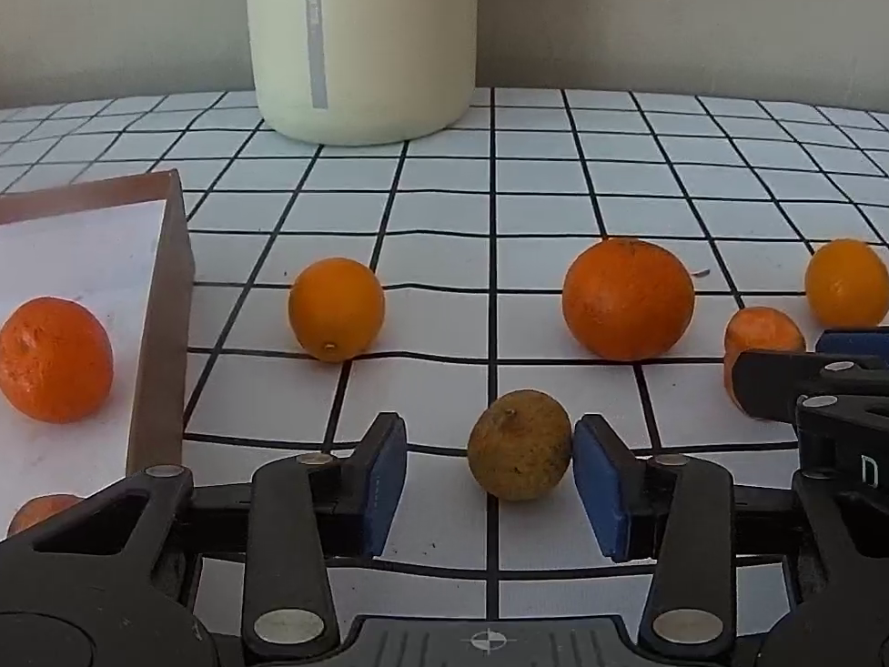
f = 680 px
Prompt: If the small brownish round fruit near (522, 436) is tapped gently on its right side as the camera sees it, so it shifts a bit, are the small orange fruit near (335, 300) and the small brownish round fruit near (522, 436) closer together or further apart afterwards? Return JSON.
Response: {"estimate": "closer together"}

Prompt: To shift a zoomed-in viewing window from the small brownish round fruit near (522, 436) over to the small orange fruit near (335, 300), would the window move right or left? Return JSON.
Response: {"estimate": "left"}

